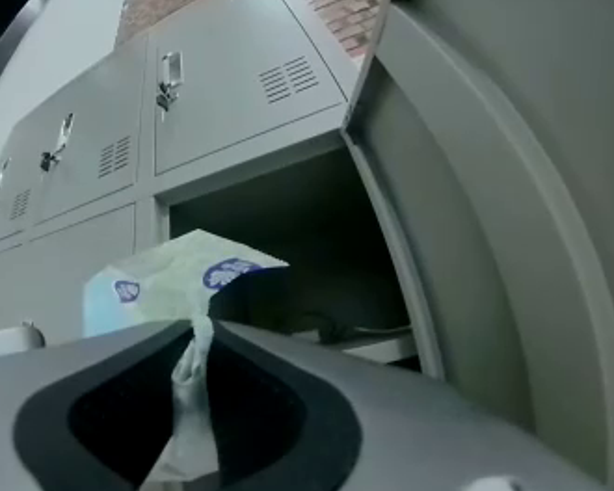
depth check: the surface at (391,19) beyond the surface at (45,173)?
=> no
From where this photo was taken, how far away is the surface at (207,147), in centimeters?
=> around 31.2 cm
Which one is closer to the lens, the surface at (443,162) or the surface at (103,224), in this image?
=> the surface at (443,162)
